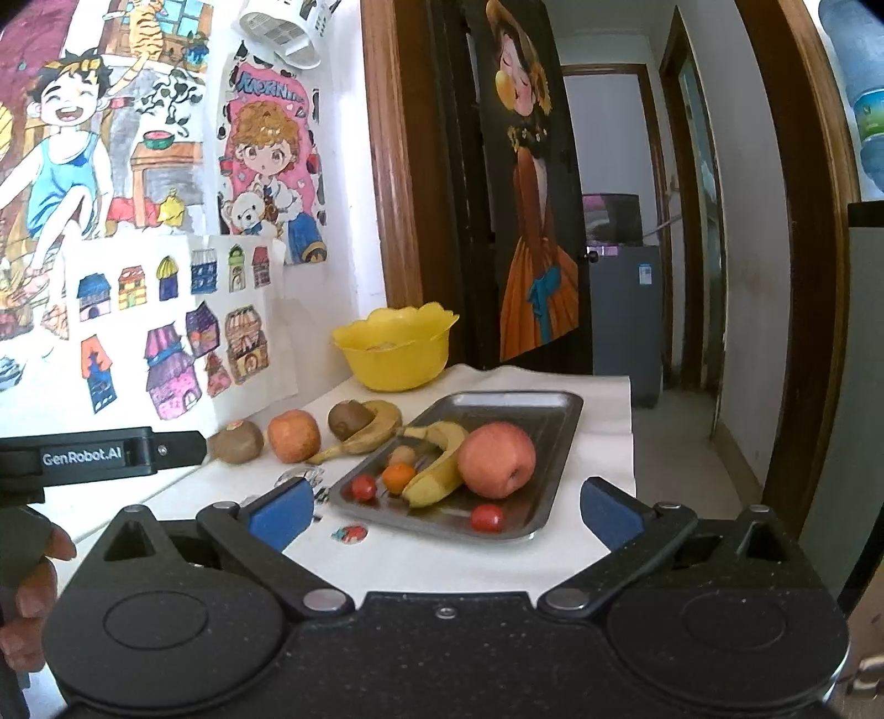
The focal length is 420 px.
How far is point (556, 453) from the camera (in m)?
0.400
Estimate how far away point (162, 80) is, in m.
0.325
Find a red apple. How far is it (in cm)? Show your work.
Position in the image: (498, 458)
Edges: (463, 479), (531, 440)
Size in the image = sqrt((531 - 463)^2 + (479 - 440)^2) = 78 px
Actual size: about 6.6 cm
Depth = focal length * actual size / size in the image = 420 * 6.6 / 78 = 35.5 cm
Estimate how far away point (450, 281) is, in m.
0.908
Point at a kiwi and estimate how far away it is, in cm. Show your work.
Position in the image: (351, 415)
Edges: (330, 430), (364, 406)
Size in the image = sqrt((364 - 330)^2 + (430 - 406)^2) = 42 px
Actual size: about 5.2 cm
Depth = focal length * actual size / size in the image = 420 * 5.2 / 42 = 52.0 cm
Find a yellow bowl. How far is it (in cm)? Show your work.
Position in the image: (397, 350)
Edges: (344, 355), (448, 343)
Size in the image = sqrt((448 - 344)^2 + (355 - 343)^2) = 105 px
Actual size: about 16.6 cm
Depth = focal length * actual size / size in the image = 420 * 16.6 / 105 = 66.4 cm
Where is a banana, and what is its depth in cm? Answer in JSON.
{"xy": [366, 440], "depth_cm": 46.3}
